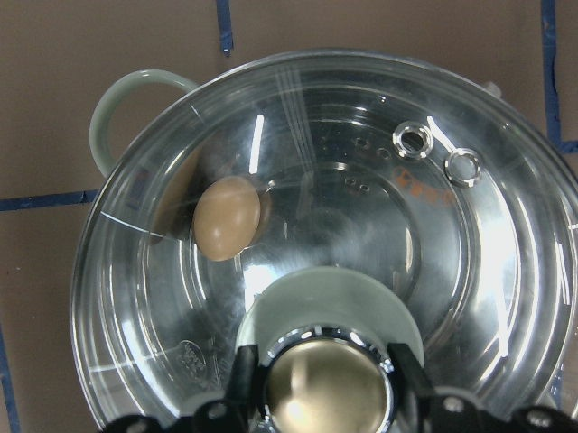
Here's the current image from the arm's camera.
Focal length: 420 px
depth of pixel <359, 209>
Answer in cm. 29.1
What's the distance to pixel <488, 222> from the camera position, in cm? 24.0
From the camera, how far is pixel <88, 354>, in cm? 20.7
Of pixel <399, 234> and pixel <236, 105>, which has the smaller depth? pixel <236, 105>
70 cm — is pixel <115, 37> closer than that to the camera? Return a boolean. true
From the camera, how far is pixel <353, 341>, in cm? 14.0
